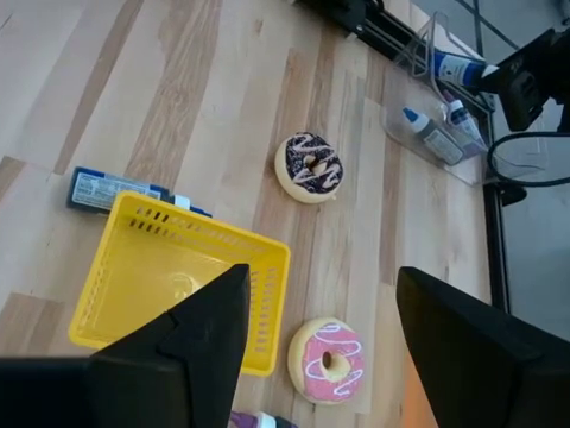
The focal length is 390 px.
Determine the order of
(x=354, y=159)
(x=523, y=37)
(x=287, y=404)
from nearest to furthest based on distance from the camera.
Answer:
1. (x=287, y=404)
2. (x=354, y=159)
3. (x=523, y=37)

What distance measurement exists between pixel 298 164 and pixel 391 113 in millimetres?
236

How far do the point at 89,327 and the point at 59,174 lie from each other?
131mm

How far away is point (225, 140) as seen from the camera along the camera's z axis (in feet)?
1.390

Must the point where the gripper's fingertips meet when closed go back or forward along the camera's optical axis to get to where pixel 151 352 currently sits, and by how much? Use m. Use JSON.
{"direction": "back", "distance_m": 0.049}

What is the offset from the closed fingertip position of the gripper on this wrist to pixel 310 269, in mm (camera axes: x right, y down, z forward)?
(17, 42, 321)

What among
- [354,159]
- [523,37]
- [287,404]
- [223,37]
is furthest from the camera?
[523,37]

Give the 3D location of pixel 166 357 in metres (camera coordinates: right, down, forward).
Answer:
(-0.018, 0.022, 0.058)

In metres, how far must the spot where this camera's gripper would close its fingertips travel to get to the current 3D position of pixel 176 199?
0.261

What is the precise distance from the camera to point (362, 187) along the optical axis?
0.513 meters

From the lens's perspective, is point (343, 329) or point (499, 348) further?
point (343, 329)

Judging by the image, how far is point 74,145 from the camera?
341 mm

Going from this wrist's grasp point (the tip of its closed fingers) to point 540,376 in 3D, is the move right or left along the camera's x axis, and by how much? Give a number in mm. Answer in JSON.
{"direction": "right", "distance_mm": 25}

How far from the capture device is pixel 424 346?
0.291ft

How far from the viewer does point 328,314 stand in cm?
42.4

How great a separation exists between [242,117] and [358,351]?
0.936 ft

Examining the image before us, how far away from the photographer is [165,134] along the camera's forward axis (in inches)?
15.36

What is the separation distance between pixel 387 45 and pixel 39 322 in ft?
1.968

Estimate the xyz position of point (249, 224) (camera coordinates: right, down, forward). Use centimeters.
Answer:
(-3.7, 1.1, 40.8)

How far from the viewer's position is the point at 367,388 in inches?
16.50

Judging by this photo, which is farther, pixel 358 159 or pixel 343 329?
pixel 358 159

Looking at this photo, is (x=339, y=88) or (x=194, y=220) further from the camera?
(x=339, y=88)

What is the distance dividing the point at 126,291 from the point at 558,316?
9.302 feet

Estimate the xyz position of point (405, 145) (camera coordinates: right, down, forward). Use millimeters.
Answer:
(184, -104, 586)

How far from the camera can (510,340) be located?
0.210 ft

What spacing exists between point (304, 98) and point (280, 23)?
11.7 centimetres

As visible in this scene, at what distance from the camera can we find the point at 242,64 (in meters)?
0.472
